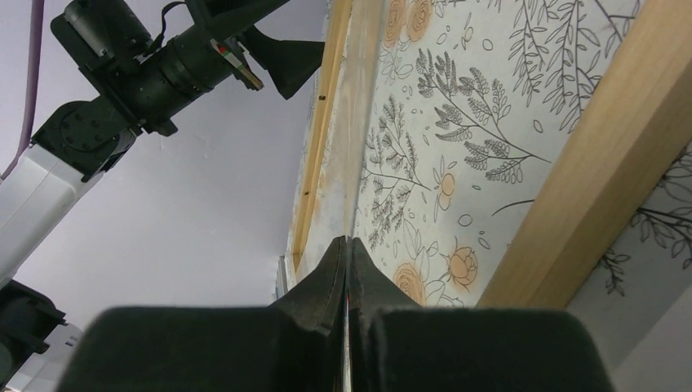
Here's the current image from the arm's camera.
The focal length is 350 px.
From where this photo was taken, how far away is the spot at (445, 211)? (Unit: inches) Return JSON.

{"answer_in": 6.5}

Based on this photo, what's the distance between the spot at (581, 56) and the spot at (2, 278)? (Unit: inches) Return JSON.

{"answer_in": 19.6}

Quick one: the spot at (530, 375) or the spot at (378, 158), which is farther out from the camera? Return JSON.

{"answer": "spot at (378, 158)"}

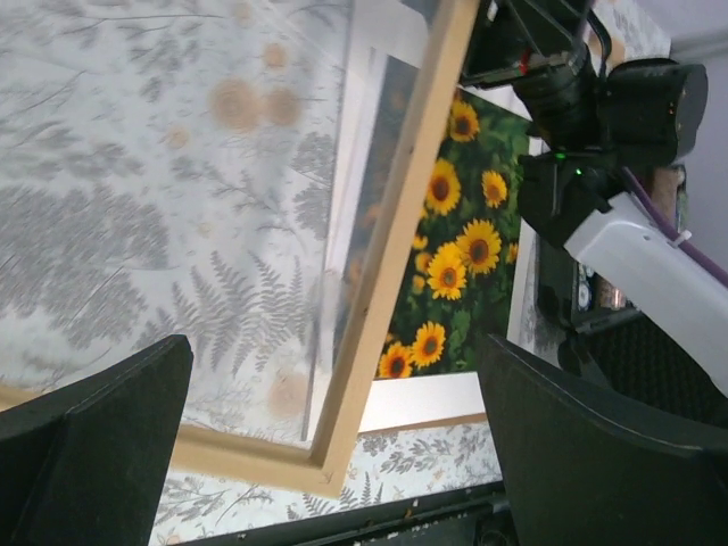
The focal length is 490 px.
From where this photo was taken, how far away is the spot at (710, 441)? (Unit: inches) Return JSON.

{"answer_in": 2.6}

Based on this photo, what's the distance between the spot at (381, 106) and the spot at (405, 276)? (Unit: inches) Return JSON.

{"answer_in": 6.4}

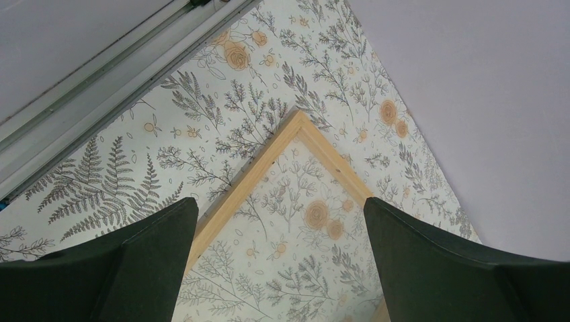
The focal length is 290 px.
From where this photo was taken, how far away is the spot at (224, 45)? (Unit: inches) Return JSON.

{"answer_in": 12.5}

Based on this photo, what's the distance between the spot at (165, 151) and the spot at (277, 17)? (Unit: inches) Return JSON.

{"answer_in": 8.2}

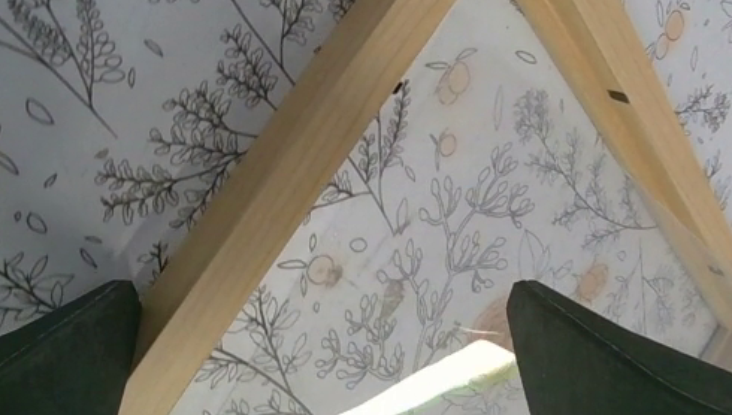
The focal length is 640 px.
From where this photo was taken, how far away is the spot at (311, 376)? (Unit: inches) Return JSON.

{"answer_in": 7.6}

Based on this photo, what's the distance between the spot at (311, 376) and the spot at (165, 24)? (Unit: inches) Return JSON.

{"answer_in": 4.4}

